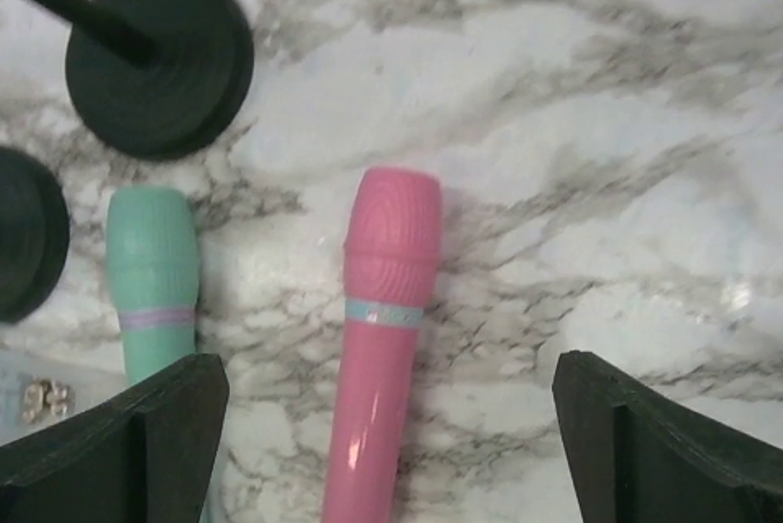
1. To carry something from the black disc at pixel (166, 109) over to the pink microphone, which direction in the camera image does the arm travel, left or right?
right
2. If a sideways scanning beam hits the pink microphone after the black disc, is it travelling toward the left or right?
right
